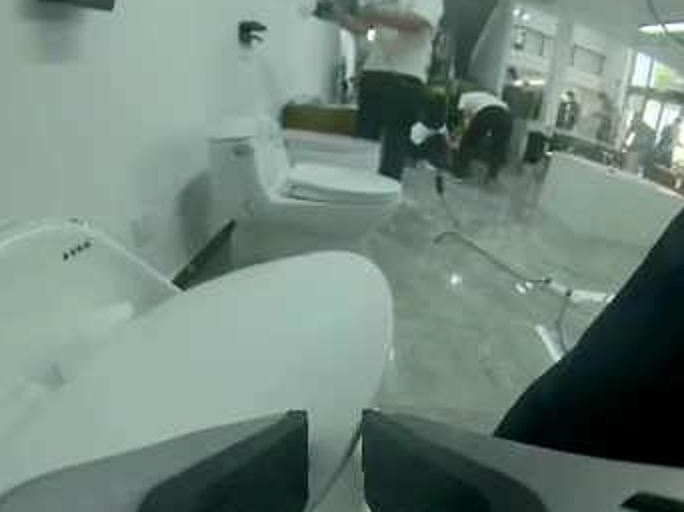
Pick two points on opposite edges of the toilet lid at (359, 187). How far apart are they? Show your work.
True size ≈ 42.0 cm
Opposite edges: (285, 178), (400, 193)
Size in pixels = √((400 − 285)² + (193 − 178)²) = 116 px
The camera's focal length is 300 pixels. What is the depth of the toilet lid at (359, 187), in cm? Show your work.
Distance = focal length × true size / size in pixels = 300 × 42.0 / 116 = 108.6 cm
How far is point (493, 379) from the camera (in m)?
0.905
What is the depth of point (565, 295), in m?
1.321
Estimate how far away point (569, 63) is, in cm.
344.9
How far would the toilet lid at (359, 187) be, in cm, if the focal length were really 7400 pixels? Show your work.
Distance = focal length × true size / size in pixels = 7400 × 42.0 / 116 = 2679.3 cm
